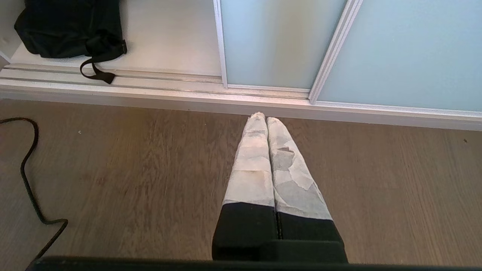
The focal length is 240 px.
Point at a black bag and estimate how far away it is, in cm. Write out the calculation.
Position in the image: (67, 28)
Edge pixels: (23, 41), (124, 41)
Span in the image = 124 - 23 = 101 px
Real span ~ 31.7 cm
Distance = focal length * real span / span in the image = 240 * 31.7 / 101 = 75.3 cm
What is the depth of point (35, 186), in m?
0.725
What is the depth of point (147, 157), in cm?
77.5
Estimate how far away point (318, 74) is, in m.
0.684
